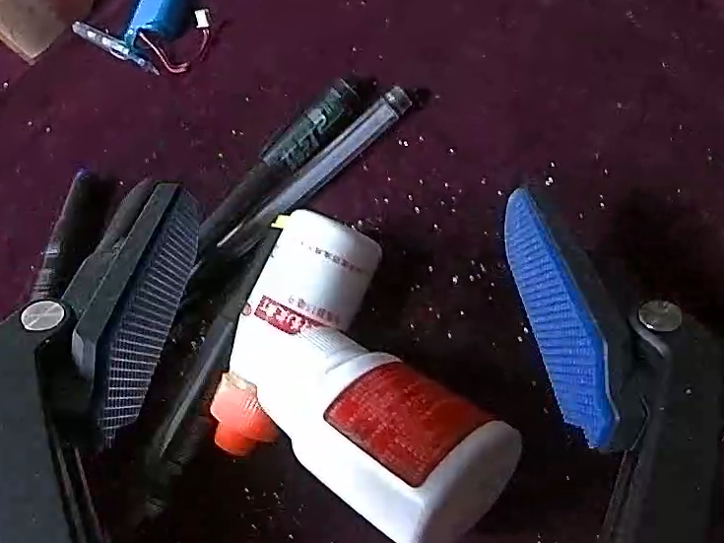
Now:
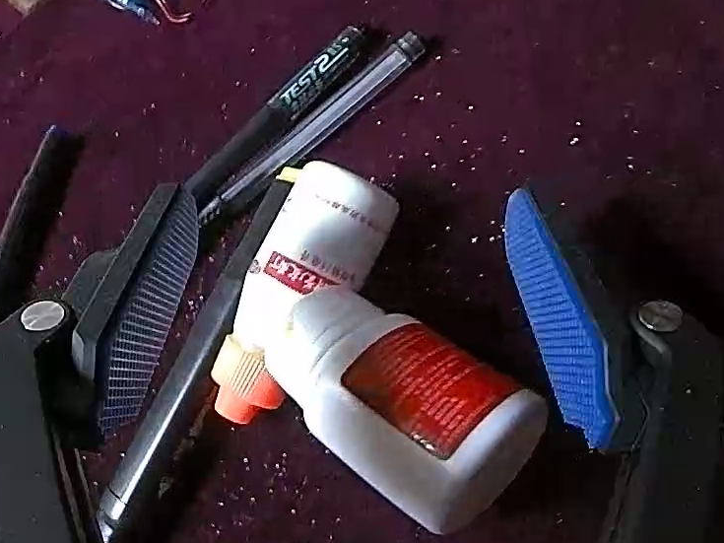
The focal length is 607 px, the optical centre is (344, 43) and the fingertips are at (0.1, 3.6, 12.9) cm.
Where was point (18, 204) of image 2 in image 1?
[28, 255]
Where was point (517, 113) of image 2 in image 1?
[497, 158]
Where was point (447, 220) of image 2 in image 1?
[430, 261]
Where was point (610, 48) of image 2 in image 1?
[585, 94]
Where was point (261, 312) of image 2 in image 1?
[253, 353]
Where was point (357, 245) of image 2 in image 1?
[341, 288]
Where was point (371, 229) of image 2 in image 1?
[355, 272]
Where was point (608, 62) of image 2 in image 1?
[583, 107]
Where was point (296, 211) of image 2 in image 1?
[284, 257]
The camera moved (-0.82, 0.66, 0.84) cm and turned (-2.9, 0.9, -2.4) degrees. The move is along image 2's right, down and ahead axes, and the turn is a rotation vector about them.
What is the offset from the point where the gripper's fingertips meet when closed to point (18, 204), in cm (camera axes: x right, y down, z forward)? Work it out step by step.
In image 1: (28, 255)
Lens distortion: too large to triangulate
Estimated depth ≈ 24.2 cm
Right of the camera ≈ -14.9 cm
Down from the camera ≈ 7.4 cm
From the fingertips = (right, down, depth) - fingertips = (-14.9, 7.4, 24.2) - (0.1, 3.6, 12.9) = (-15.0, 3.8, 11.3) cm
Is that point where the fingertips would close? no
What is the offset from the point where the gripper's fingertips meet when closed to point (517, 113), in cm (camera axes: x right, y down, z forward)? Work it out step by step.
In image 1: (497, 158)
Lens distortion: small
Without the rotation = (497, 158) rotated by (2.9, -0.9, 2.4) degrees = (481, 132)
Shift in x = 481 - 517 = -36 px
Pixels from centre = 481 - 344 = 137 px
Depth = (focal length × move right - pixels from centre × move ahead) / shift = (607 × (-0.82) - 137 × 0.84) / (-36) = (-497.74 - 115.08) / (-36) = -612.82 / (-36) = 17.0 cm
Right of the camera ≈ 5.0 cm
Down from the camera ≈ 2.0 cm
From the fingertips = (right, down, depth) - fingertips = (5.0, 2.0, 17.0) - (0.1, 3.6, 12.9) = (4.9, -1.6, 4.1) cm
Is that point where the fingertips would close? no
